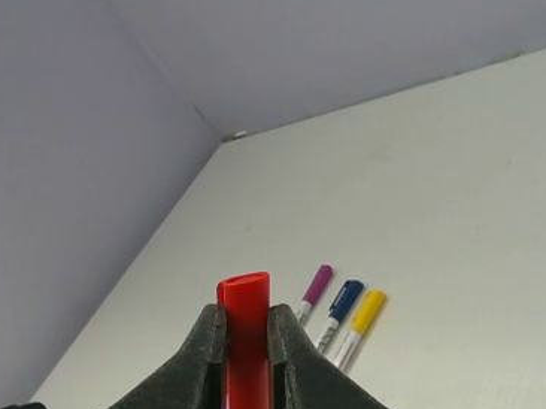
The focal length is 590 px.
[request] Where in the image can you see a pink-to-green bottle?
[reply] The camera can't see the pink-to-green bottle from here.
